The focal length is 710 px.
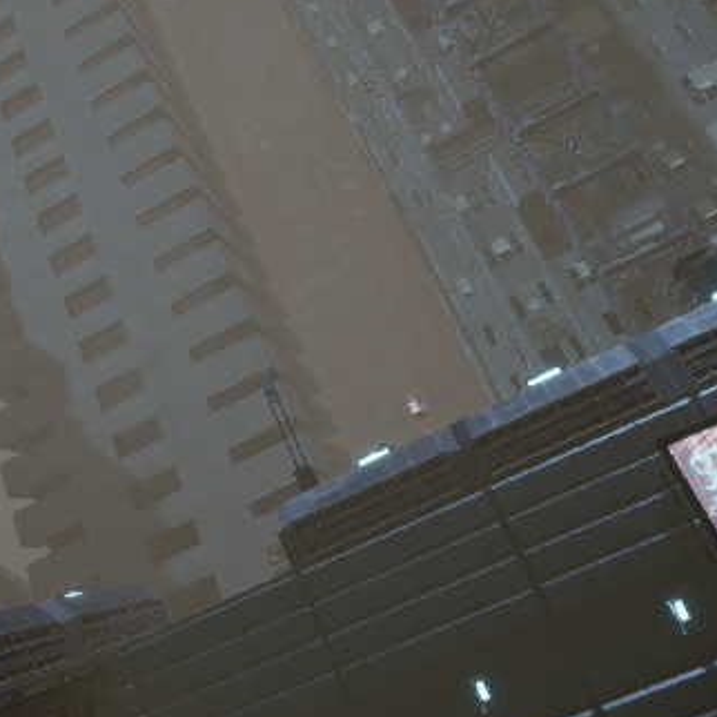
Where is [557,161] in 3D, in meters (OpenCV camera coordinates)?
(9.47, -9.55, 35.36)

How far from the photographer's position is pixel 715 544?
18.7 meters

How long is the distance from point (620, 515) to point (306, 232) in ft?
193

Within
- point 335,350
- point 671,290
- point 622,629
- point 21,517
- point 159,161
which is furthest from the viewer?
point 335,350

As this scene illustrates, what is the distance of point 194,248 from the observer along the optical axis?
4022 centimetres

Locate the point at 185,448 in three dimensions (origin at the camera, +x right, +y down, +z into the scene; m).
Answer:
(-9.34, 4.81, 37.46)

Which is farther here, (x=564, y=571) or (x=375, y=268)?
(x=375, y=268)

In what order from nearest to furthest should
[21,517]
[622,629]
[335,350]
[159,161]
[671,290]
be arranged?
1. [622,629]
2. [671,290]
3. [21,517]
4. [159,161]
5. [335,350]

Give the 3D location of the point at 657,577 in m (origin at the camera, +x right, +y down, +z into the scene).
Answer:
(7.67, 5.68, 19.35)

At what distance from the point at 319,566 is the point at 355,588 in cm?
120

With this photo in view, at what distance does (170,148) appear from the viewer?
41.5m

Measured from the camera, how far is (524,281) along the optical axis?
35.9 m

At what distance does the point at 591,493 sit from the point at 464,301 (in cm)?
2061

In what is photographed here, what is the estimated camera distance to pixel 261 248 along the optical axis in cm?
7446

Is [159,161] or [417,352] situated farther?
[417,352]

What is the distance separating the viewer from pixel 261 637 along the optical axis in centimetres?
2066

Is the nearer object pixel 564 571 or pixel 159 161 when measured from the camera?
pixel 564 571

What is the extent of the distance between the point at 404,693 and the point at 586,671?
483cm

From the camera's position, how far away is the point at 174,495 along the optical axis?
3707 cm

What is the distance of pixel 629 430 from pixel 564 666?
6443 millimetres

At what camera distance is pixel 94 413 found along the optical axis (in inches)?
1532

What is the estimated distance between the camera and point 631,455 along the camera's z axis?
1987cm

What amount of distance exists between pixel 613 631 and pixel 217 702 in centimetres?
1115
